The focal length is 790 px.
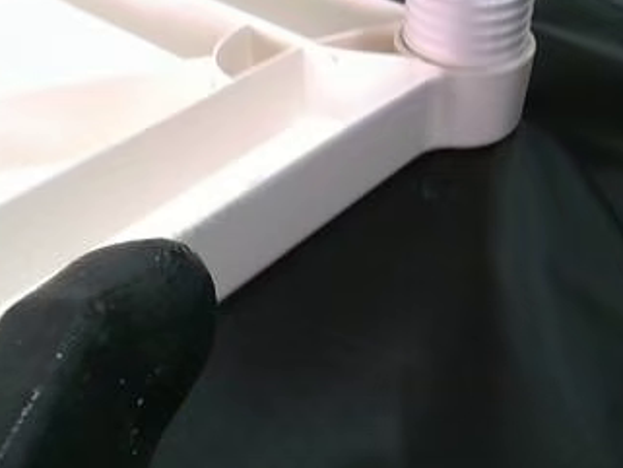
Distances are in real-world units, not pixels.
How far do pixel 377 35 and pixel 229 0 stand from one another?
91 millimetres

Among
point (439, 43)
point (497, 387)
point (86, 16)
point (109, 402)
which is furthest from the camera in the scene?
point (86, 16)

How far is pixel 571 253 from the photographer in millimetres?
235

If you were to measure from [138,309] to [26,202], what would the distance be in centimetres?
13.4

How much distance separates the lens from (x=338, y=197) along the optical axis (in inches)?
9.88

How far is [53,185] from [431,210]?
0.381 ft

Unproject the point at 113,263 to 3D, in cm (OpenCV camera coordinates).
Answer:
(-2.1, 0.3, 8.7)

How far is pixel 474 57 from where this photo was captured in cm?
26.3

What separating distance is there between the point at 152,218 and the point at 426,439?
0.341ft

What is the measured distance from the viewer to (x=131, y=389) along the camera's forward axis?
0.255 ft

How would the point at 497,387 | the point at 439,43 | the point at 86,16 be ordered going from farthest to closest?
the point at 86,16
the point at 439,43
the point at 497,387

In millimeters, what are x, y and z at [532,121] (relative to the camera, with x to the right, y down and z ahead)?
(84, -43, 294)

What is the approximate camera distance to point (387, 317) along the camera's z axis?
0.221m

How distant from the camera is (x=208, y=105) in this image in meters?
0.247

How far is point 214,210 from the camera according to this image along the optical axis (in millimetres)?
208

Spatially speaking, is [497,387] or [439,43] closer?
[497,387]

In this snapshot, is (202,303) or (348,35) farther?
(348,35)

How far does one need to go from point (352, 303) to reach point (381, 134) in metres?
0.061

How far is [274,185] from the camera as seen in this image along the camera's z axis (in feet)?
0.730

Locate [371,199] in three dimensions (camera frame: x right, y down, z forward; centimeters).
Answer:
(2.0, -1.2, 26.2)

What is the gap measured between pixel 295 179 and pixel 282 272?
28mm

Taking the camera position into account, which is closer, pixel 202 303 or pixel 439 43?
pixel 202 303

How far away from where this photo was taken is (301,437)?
0.631ft
